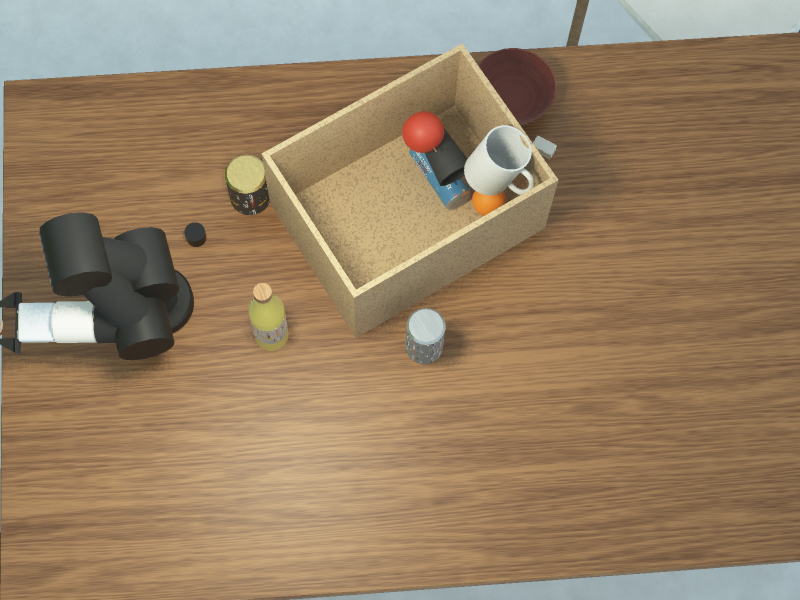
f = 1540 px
[request] Is pixel (124, 258) nearer the camera than the bowl at (521, 82) is? True or false?
[reply] true
[request] How far away from the viewer does the cylinder at (195, 234) sit? (Unit: meters)
[reply] 2.75m
[request] Depth to pixel (494, 253), please. (Unit: meters)
[reply] 2.75m
[request] The bowl at (521, 82) to the can at (247, 184), how far? (Unit: meters)
[reply] 0.57m
[request] What's the as-the-crow-flies distance from the cylinder at (195, 234) to the block at (544, 147)? (Unit: meters)
[reply] 0.65m
[request] Compute the depth of the block at (544, 147) in camera coordinates. (Unit: meters)
[reply] 2.82m
[request] depth of the can at (247, 184)
(Unit: meters)
[reply] 2.69m
[request] Distance of pixel (779, 121) from the lens? (Unit: meters)
[reply] 2.87m
